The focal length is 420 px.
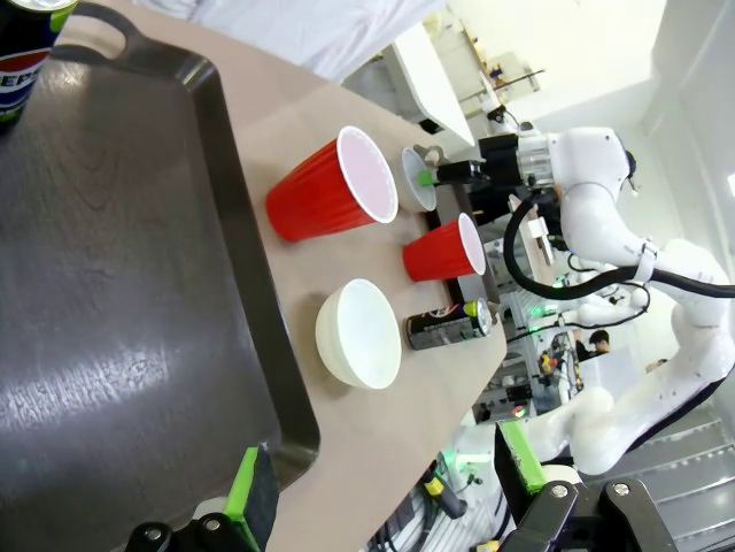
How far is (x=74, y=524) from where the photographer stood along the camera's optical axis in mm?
176

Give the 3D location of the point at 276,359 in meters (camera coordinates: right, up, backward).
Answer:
(-0.071, -0.064, -0.351)

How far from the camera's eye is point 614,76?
3.00 m

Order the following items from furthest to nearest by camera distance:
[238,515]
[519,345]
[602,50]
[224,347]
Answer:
[602,50]
[519,345]
[224,347]
[238,515]

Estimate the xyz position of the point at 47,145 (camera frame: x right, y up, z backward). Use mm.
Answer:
(-212, 95, -216)

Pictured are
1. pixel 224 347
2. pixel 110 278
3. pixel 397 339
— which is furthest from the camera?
pixel 397 339

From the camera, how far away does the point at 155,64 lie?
0.30 meters

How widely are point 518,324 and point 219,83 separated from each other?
64.95 inches

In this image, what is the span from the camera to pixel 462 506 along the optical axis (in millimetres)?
774

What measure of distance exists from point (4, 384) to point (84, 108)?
204 mm

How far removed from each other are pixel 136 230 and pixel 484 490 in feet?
3.15

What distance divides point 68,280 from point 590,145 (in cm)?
62.6

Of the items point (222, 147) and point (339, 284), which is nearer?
point (222, 147)

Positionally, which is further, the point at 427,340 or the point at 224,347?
the point at 427,340

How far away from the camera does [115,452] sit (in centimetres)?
21.8

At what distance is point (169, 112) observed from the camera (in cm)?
32.2

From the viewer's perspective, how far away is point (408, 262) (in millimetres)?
615

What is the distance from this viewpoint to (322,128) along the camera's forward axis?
1.816ft

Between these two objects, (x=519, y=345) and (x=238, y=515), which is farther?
(x=519, y=345)

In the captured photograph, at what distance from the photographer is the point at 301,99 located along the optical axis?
53.0 cm

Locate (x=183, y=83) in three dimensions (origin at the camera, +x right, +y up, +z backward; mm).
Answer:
(-165, 190, -338)

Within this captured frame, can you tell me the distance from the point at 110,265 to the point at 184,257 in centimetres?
6.8

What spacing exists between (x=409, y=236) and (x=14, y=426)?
23.29 inches
